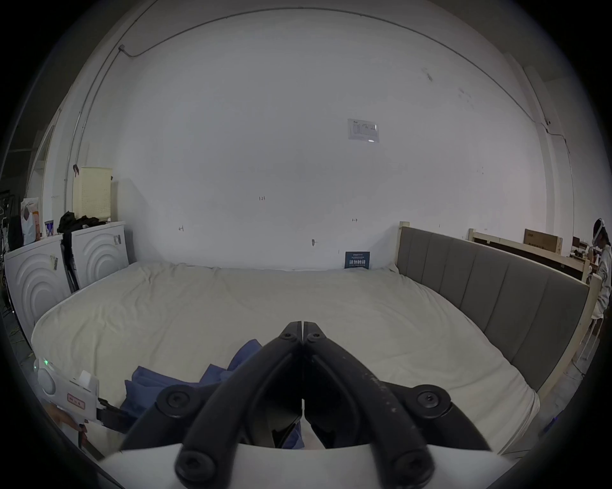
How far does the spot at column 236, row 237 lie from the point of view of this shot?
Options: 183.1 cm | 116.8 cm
116.8 cm

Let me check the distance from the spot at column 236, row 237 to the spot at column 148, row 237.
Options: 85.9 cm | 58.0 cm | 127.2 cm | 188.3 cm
85.9 cm

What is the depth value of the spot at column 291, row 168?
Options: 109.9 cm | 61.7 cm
109.9 cm

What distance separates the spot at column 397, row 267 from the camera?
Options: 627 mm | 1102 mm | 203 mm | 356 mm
1102 mm

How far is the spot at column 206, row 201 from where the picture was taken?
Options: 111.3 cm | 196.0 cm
111.3 cm

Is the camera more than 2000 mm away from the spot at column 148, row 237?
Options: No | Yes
No

